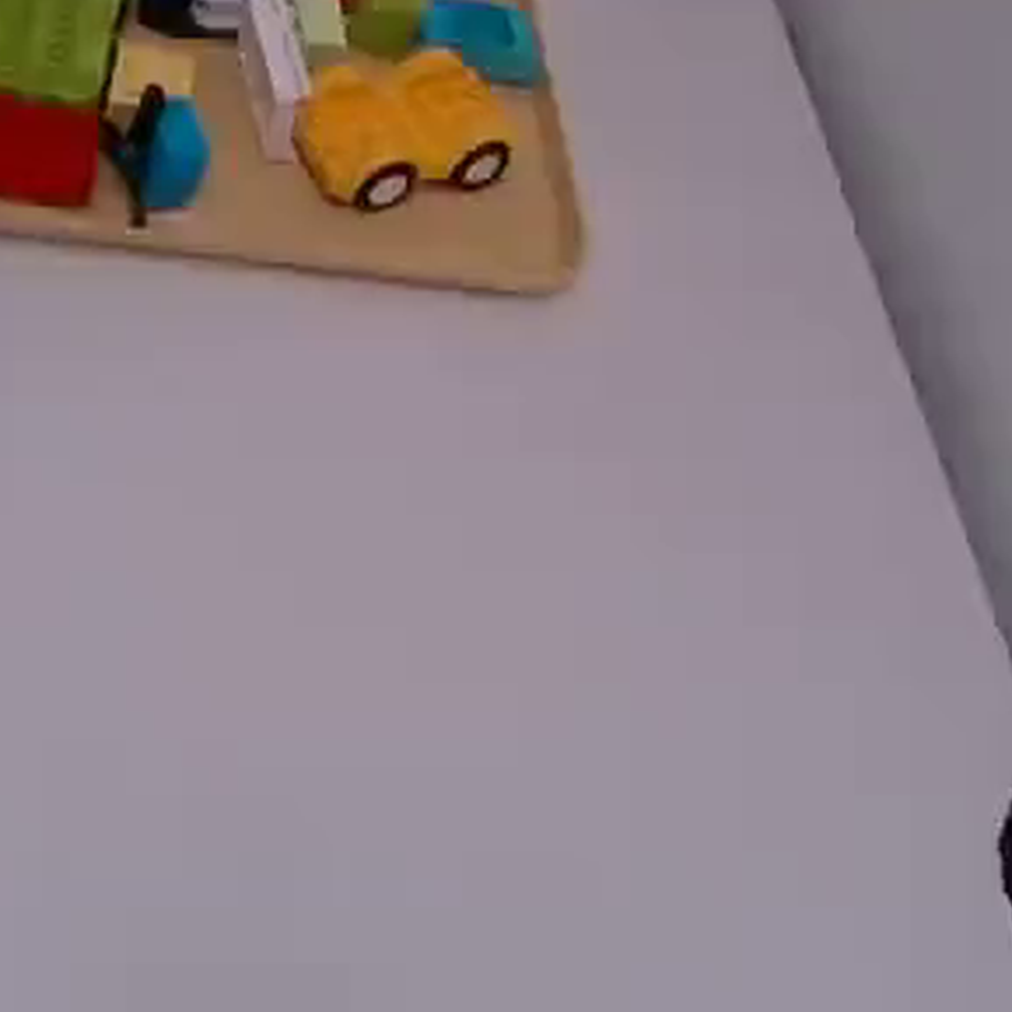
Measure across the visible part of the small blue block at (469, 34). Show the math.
Real size ≈ 5.4 cm
Endpoints: (426, 24), (538, 52)
Apparent size = √((538 − 426)² + (52 − 24)²) = 115 px
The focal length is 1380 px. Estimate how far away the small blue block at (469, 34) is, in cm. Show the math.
Depth = focal length × real size ÷ apparent size = 1380 × 5.4 ÷ 115 = 64.8 cm
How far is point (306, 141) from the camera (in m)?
0.564
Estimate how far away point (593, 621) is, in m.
0.484
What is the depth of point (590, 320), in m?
0.571
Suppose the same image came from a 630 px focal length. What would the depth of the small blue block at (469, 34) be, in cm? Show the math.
Depth = focal length × real size ÷ apparent size = 630 × 5.4 ÷ 115 = 29.6 cm
